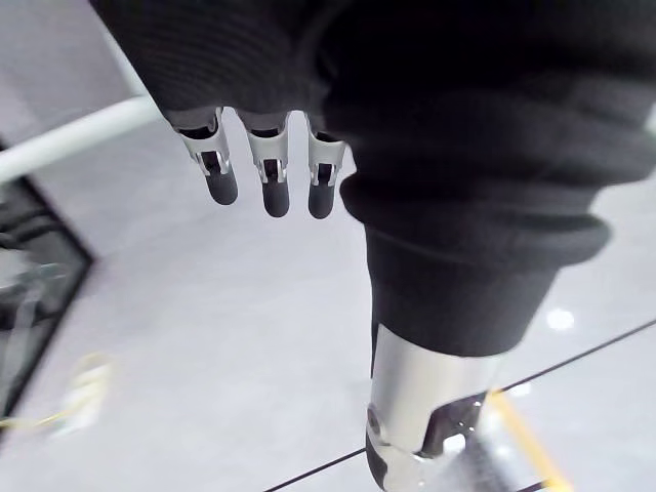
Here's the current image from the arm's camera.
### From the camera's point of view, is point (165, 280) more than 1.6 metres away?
no

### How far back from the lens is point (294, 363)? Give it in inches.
Looks like 24.9 inches.

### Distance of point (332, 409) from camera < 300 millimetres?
no

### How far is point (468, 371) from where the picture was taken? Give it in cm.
Its depth is about 6.3 centimetres.

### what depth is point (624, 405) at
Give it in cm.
About 46.9 centimetres from the camera.

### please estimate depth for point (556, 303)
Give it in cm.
Estimated at 62.5 centimetres.

